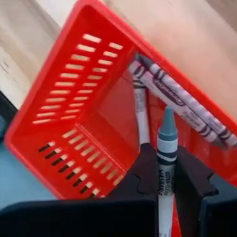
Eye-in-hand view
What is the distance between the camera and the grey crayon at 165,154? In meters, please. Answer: 0.088m
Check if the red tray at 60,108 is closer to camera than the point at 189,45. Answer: no
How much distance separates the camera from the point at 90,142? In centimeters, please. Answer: 18.8cm
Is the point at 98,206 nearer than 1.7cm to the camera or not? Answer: no
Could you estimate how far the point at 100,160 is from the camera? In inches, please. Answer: 7.1in
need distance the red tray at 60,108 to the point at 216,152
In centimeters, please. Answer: 11.8cm
